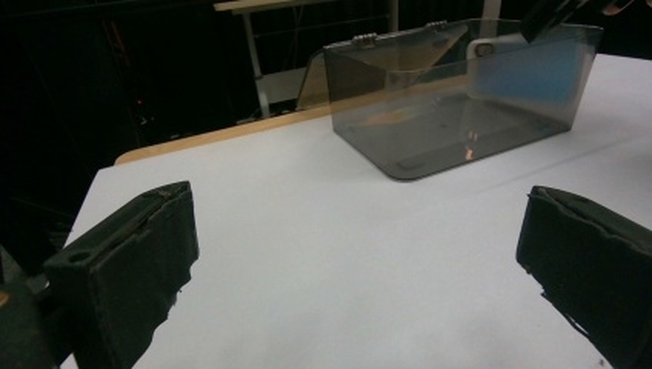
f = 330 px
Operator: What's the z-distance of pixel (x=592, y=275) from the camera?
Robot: 6.9 centimeters
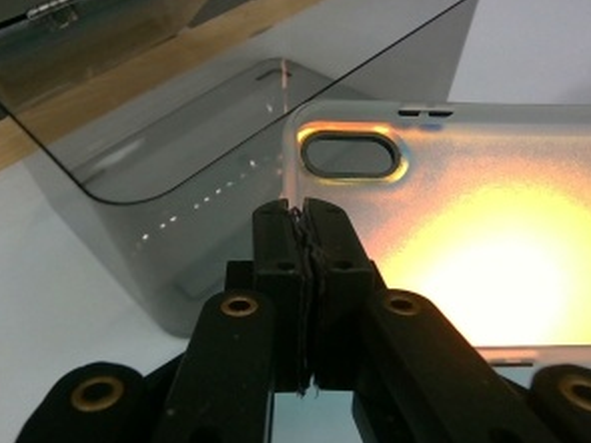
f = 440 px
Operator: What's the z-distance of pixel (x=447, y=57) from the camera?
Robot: 24.3 centimeters
